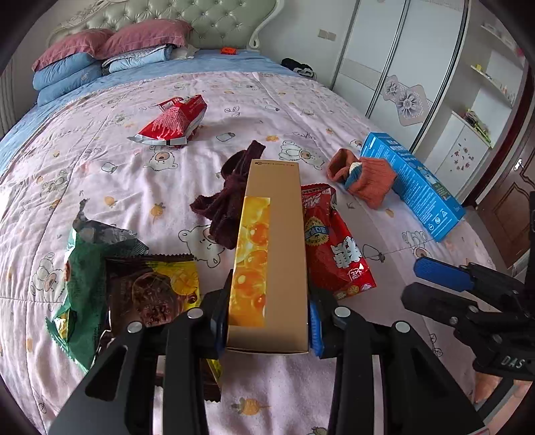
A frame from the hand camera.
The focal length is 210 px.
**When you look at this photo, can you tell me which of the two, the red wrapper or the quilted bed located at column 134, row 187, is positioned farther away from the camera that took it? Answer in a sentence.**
Between the quilted bed and the red wrapper, the one that lies farther from the camera is the quilted bed.

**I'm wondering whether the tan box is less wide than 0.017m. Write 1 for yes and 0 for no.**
0

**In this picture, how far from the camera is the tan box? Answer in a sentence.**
By my estimate, the tan box is 0.100m from the camera.

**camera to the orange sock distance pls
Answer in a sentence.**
Relative to the camera, the orange sock sits at a depth of 0.194m.

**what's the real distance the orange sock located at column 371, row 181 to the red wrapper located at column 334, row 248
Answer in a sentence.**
Between the orange sock and the red wrapper, the distance is 0.108m.

